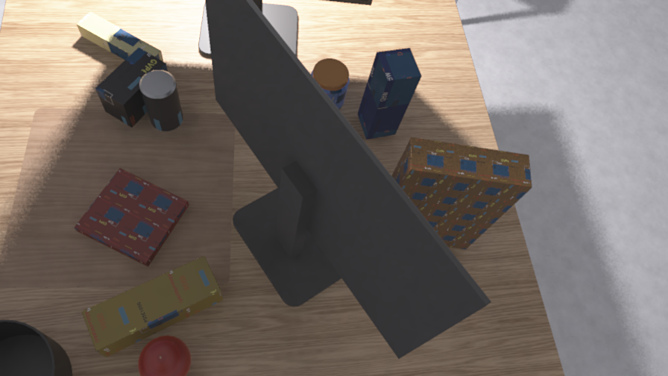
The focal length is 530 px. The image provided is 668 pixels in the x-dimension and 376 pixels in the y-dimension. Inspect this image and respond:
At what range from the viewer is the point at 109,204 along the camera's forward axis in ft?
3.193

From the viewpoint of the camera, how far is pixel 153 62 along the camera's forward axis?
1053mm

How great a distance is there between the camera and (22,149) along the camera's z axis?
102.0 centimetres

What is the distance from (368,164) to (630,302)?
155.5 cm

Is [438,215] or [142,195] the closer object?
[438,215]

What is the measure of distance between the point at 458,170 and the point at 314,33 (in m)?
0.609

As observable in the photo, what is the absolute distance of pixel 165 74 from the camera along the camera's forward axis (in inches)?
39.18

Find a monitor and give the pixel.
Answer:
(328, 193)

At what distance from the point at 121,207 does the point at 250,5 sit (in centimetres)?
51.0

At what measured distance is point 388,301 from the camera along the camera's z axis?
0.740 meters

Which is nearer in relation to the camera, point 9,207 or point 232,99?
point 232,99

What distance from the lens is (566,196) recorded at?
6.225ft

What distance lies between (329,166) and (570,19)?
205.4 centimetres

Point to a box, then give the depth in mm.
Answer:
(127, 87), 1018 mm

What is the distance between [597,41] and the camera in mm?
2268

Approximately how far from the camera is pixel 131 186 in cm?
99.5

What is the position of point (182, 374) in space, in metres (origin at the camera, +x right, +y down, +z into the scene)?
(-0.240, 0.296, 0.835)

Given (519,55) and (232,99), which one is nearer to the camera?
(232,99)

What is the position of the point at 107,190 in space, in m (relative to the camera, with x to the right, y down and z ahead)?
(-0.423, 0.005, 0.985)
